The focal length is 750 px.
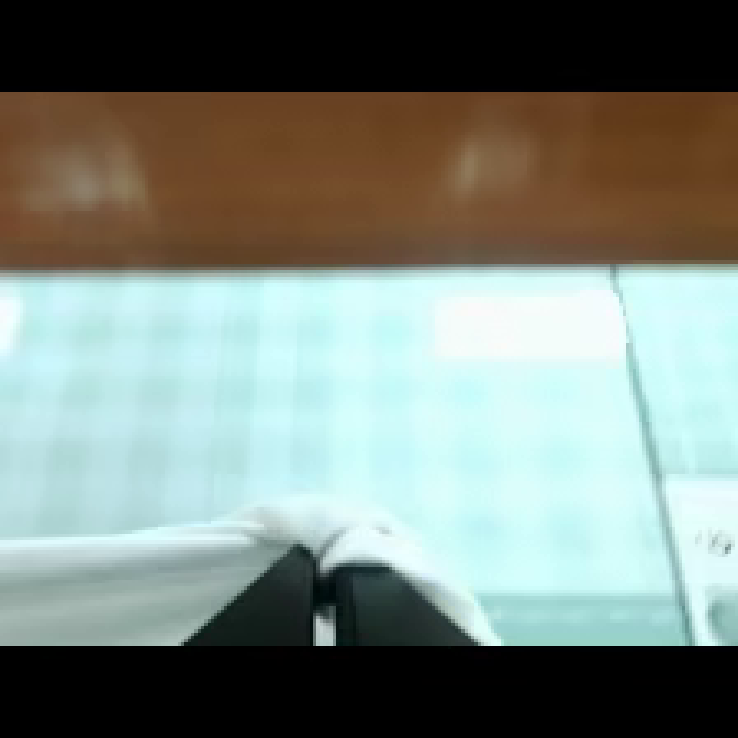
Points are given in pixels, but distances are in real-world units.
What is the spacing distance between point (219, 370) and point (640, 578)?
1.507 ft

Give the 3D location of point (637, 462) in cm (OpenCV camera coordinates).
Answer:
(31.0, 5.2, 74.0)

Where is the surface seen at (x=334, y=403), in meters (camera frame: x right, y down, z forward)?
(0.014, -0.007, 0.783)

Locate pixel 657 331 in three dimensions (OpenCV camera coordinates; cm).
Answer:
(36.5, -8.6, 81.9)

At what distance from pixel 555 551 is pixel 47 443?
508 mm

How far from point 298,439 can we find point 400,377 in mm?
131

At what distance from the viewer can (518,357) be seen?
2.644ft

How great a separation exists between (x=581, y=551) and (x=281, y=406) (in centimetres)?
32.2

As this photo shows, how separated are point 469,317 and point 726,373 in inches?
10.62

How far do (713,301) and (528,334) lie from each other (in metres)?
0.211

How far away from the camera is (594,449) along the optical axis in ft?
2.456

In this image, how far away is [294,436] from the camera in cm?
76.2

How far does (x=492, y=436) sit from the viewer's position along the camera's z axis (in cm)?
75.9

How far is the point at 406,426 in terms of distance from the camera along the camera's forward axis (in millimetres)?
766

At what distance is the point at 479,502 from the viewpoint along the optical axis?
0.720m

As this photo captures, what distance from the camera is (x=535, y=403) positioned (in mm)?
777

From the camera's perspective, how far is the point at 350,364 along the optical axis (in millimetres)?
809

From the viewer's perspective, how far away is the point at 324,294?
858 millimetres
